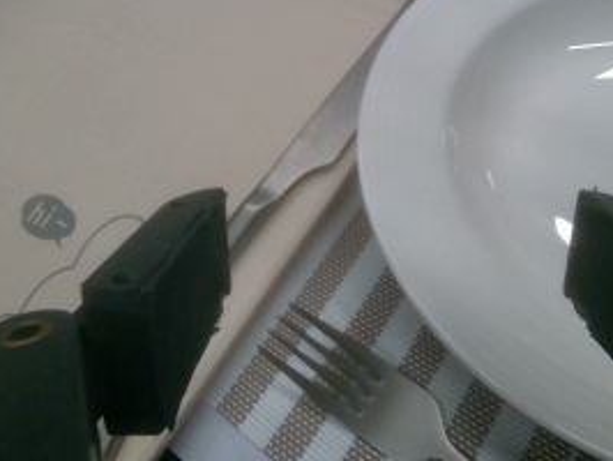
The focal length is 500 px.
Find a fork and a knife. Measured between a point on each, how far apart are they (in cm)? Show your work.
Fork: pixel (365, 393), depth ≈ 16.6 cm
Knife: pixel (323, 137), depth ≈ 21.0 cm
Difference across the image ≈ 9.1 cm
Depth difference = 21.0 − 16.6 = 4.4 cm
Distance = √(difference across the image² + depth difference²) = √(9.1² + 4.4²) = 10.1 cm
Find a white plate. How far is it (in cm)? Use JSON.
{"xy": [611, 63], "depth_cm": 19.8}
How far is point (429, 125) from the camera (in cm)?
17.4
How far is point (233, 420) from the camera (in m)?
0.17
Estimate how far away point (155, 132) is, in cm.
23.1
